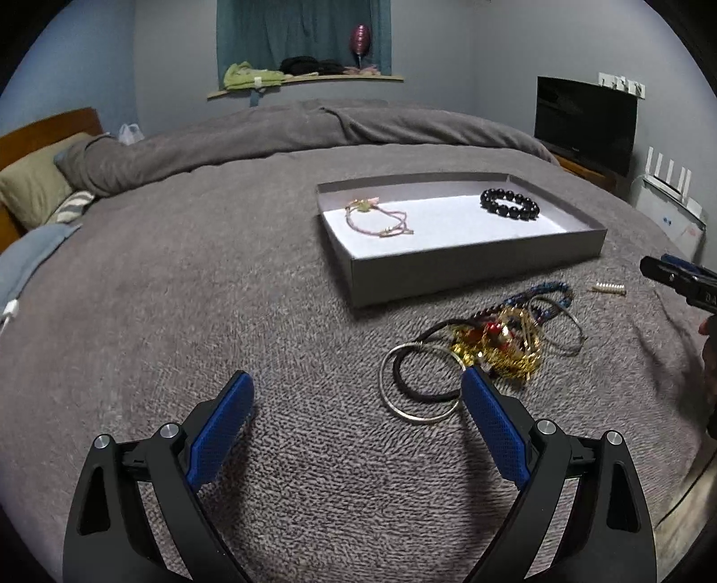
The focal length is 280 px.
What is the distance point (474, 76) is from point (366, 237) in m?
2.711

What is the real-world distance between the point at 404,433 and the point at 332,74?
2.652 meters

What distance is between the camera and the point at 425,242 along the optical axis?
0.249 metres

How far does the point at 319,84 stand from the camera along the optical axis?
1.738 m

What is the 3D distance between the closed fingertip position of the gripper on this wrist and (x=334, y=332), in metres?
0.042

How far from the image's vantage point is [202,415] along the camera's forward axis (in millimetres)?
75

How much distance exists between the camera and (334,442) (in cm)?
10.9

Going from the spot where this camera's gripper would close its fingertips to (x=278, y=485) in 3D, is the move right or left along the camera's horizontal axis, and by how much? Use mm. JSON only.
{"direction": "left", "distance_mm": 34}

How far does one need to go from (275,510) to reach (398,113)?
2.960 ft

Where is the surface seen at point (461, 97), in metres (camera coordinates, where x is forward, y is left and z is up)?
(1.964, -0.964, 1.862)

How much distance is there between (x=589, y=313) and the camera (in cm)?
16.1

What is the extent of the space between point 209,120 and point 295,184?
975 millimetres

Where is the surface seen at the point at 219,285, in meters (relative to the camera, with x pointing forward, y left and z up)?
(0.218, 0.121, 0.009)

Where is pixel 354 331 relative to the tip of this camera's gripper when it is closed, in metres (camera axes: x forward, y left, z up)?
(0.038, 0.003, 0.014)

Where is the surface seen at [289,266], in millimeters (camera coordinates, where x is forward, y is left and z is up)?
(235, 61, 26)

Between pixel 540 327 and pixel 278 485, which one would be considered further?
pixel 540 327

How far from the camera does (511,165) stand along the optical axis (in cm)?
54.5

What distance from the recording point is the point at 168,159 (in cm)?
63.3

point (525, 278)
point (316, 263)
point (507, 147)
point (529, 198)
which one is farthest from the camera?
point (507, 147)

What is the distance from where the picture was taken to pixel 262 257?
0.818 ft

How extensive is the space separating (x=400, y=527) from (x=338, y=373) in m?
0.084

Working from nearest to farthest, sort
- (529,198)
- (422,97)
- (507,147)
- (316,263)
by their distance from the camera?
1. (316,263)
2. (529,198)
3. (507,147)
4. (422,97)

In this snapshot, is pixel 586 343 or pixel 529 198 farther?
pixel 529 198

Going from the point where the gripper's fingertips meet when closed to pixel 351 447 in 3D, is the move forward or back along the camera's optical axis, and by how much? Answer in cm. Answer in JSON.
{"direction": "back", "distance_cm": 2.3}

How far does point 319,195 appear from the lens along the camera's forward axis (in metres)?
0.304

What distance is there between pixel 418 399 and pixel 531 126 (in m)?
2.194

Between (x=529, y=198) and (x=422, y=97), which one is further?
(x=422, y=97)
